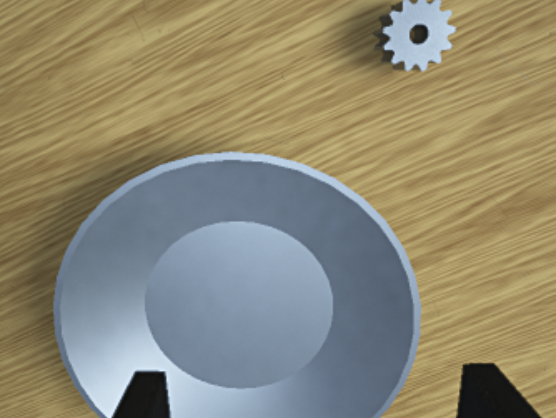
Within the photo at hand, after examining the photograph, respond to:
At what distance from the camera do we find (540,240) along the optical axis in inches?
8.76

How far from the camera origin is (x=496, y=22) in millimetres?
194

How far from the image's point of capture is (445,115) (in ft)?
0.669

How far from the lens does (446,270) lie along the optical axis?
0.740ft

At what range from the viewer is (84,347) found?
8.27 inches

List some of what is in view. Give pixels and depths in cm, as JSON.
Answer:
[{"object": "plate", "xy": [242, 308], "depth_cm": 22.4}, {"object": "gear", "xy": [423, 34], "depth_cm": 18.3}]
